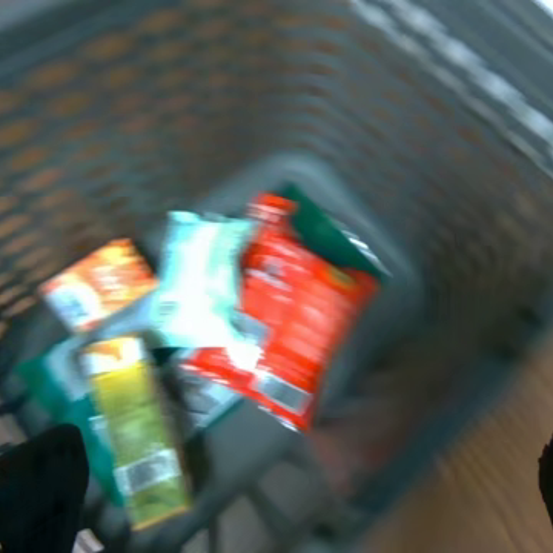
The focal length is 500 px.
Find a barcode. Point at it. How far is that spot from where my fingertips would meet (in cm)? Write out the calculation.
Where the fingertips would meet: at (305, 453), depth ~ 9.5 cm
Barcode: at (155, 469), depth ~ 34.8 cm
Ahead = object depth - fingertip depth = 34.8 - 9.5 = 25.3 cm
Right of the fingertips ~ -10.8 cm
Down from the fingertips ~ 10.1 cm
Straight-line distance = sqrt(ahead**2 + right**2 + down**2) = sqrt(25.3**2 + (-10.8)**2 + 10.1**2) = 29.3 cm
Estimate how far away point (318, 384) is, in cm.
41.9
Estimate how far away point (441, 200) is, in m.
0.414
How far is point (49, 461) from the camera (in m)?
0.085
